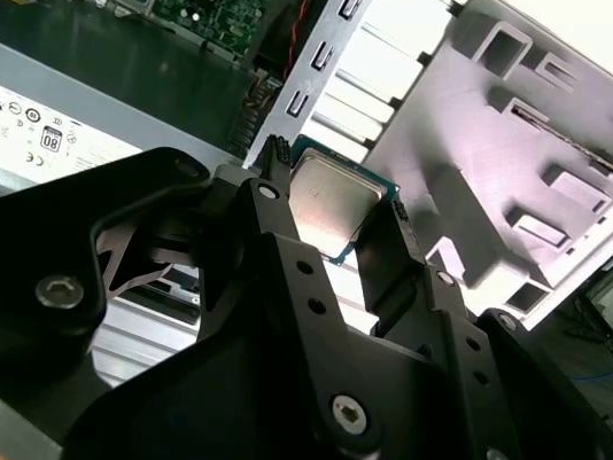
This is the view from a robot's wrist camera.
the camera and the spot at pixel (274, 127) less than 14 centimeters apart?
no

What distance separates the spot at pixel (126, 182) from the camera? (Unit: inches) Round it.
4 inches

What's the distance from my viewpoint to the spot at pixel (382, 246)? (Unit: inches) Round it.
6 inches

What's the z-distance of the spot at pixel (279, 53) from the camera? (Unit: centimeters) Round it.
19 centimeters

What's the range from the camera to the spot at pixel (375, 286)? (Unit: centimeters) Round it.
14 centimeters

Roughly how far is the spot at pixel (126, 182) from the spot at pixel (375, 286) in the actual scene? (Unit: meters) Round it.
0.08 meters

